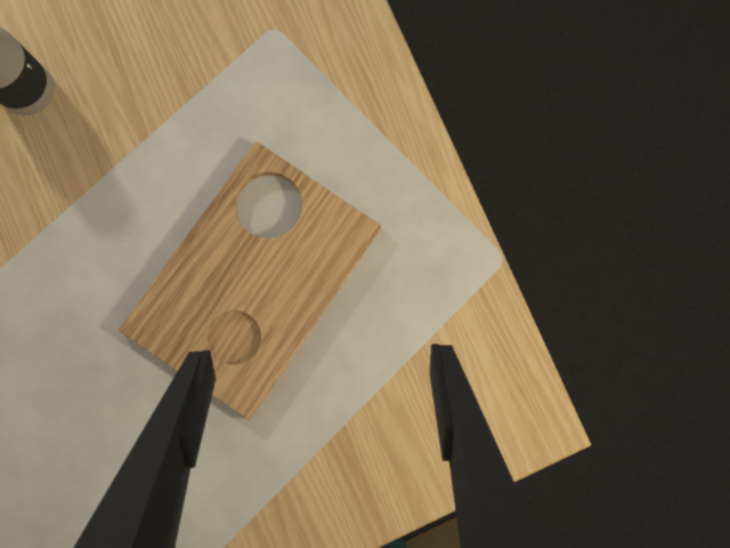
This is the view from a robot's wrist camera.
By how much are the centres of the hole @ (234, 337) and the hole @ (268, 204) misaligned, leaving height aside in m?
0.106

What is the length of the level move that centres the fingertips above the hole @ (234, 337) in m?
0.068

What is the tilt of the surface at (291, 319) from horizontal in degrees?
0

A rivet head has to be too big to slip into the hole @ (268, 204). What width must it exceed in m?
0.053

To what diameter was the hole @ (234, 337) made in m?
0.041

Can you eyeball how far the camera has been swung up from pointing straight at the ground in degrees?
7

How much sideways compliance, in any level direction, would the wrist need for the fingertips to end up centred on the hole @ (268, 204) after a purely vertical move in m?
0.122

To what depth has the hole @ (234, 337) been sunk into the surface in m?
0.005

